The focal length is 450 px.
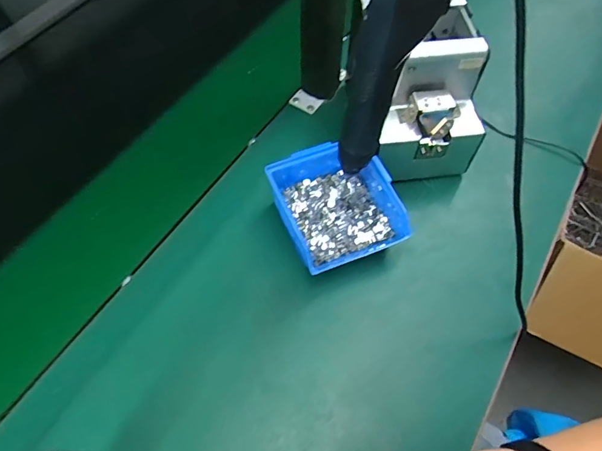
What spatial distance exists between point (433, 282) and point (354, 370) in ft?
0.433

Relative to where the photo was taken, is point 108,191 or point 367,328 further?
point 108,191

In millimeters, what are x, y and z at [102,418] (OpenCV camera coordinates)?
(-191, 187, 436)

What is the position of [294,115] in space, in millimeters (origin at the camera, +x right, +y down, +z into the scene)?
(-8, -159, 647)

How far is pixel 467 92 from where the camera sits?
0.532 meters

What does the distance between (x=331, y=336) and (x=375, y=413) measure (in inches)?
3.56

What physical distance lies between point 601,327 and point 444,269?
2.613 feet

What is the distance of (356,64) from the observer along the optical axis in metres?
0.303

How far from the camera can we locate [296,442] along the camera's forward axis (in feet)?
1.412

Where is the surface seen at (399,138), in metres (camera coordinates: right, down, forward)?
(0.116, -0.102, 0.522)

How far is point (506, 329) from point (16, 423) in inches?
18.90

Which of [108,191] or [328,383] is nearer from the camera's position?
[328,383]

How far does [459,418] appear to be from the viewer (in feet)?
1.390

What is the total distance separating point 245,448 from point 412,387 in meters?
0.179

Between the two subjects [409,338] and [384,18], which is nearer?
[384,18]

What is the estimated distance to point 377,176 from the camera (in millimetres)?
509

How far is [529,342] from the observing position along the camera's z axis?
3.160ft

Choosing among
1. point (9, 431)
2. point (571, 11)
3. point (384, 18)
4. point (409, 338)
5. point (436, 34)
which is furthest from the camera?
point (571, 11)

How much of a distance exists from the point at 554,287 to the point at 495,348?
0.707m

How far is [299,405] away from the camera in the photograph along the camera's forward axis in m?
0.461

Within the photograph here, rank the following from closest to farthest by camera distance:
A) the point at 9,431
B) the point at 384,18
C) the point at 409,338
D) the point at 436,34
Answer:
the point at 384,18 → the point at 9,431 → the point at 409,338 → the point at 436,34

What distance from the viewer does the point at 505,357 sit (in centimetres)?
45.2

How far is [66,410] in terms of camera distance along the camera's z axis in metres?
0.426
